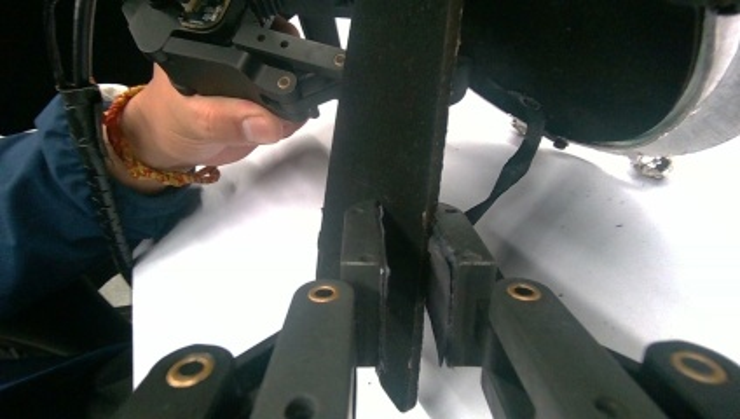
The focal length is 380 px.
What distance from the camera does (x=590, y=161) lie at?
0.520 ft

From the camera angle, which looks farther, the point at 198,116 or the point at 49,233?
the point at 49,233

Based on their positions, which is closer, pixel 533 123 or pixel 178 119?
pixel 533 123

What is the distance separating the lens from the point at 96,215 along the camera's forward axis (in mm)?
248

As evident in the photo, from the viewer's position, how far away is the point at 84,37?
19.9cm

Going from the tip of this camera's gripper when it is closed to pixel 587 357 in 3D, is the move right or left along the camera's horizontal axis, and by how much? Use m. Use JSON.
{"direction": "right", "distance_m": 0.020}

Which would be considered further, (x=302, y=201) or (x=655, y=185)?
(x=302, y=201)

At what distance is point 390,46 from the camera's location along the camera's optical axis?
89mm

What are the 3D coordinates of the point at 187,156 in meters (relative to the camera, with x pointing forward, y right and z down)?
(0.218, -0.105, -0.030)

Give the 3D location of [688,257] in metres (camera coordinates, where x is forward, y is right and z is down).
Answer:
(0.121, 0.103, 0.016)

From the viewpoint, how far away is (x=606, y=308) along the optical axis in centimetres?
12.2

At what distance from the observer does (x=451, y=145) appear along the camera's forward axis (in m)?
0.200

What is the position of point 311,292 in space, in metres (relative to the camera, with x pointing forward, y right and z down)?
(0.068, -0.010, 0.015)

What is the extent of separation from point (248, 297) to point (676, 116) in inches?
7.36

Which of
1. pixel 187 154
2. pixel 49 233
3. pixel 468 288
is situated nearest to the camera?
pixel 468 288

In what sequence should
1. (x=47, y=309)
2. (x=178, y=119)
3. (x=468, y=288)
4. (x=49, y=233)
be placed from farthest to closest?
(x=47, y=309), (x=49, y=233), (x=178, y=119), (x=468, y=288)

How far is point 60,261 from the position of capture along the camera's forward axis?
26.6 centimetres

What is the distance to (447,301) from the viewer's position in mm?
72

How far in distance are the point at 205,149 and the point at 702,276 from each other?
0.720 ft

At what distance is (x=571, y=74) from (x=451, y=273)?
0.079m

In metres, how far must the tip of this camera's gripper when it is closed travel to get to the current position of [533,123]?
0.060

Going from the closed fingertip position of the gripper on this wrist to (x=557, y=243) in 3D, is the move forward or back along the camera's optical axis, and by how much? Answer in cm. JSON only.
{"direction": "forward", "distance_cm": 3.0}

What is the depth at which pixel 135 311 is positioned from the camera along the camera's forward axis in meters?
0.236

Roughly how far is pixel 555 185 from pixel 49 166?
28.9 cm

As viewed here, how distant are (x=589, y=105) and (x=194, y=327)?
0.676ft

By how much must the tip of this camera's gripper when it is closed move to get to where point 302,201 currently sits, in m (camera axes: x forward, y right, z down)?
(0.115, -0.049, -0.011)
